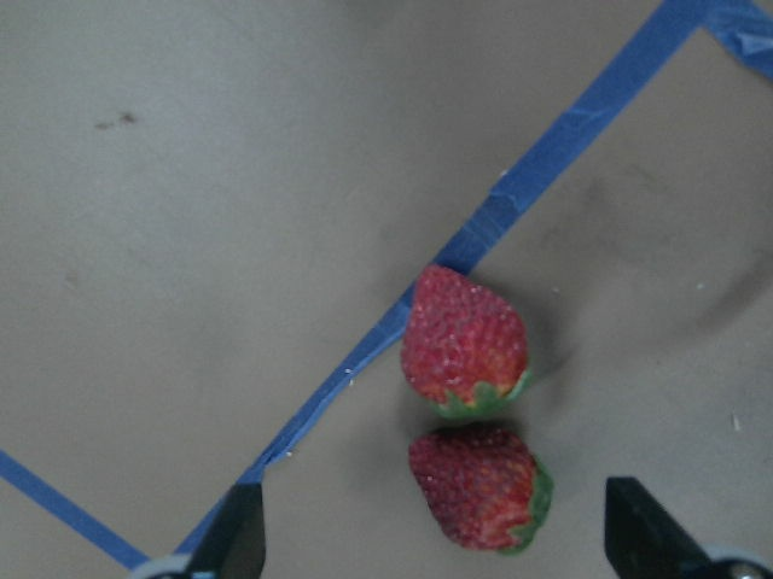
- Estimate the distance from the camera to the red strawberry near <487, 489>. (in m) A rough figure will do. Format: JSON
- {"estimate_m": 0.14}
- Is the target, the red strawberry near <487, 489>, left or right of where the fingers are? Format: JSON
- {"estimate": "right"}
